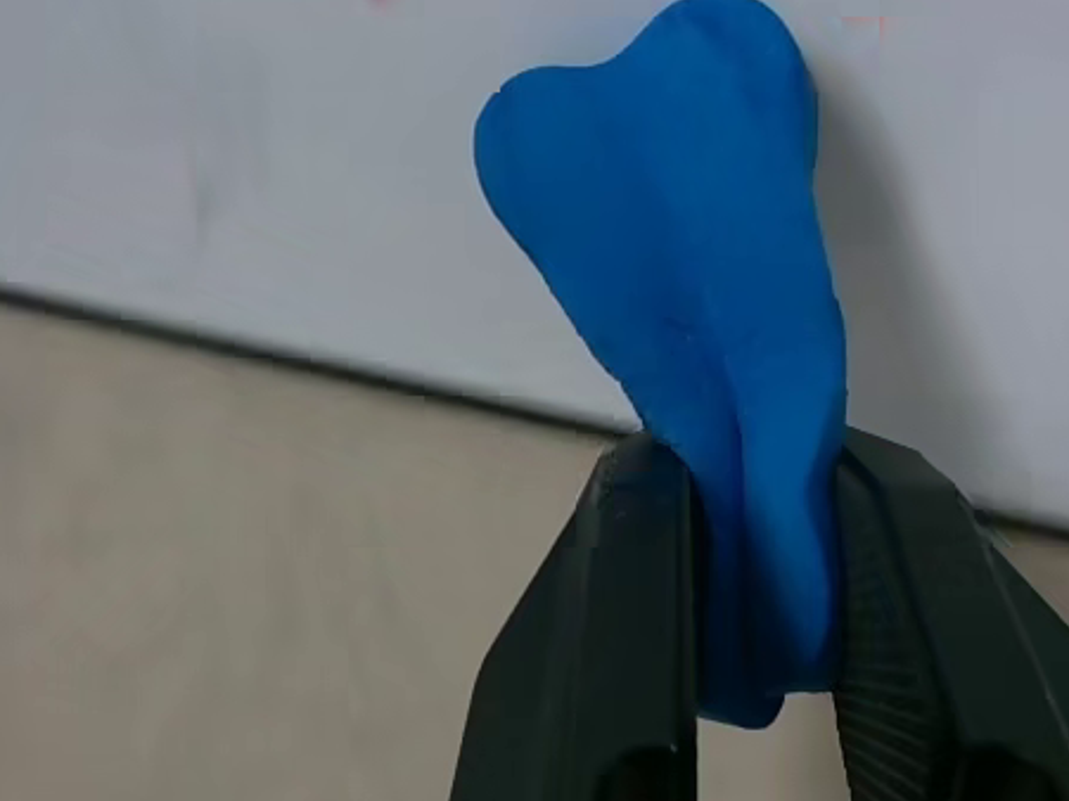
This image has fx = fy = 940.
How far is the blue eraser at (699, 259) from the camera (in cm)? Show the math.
Actual span ≈ 5.7 cm
Opposite edges: (615, 58), (838, 586)
Span in the image = √((838 − 615)² + (586 − 58)²) = 573 px
Depth = focal length × actual span / span in the image = 940 × 5.7 / 573 = 9.4 cm
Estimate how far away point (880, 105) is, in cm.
11.0
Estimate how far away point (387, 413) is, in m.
0.145
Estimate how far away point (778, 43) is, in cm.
9.4
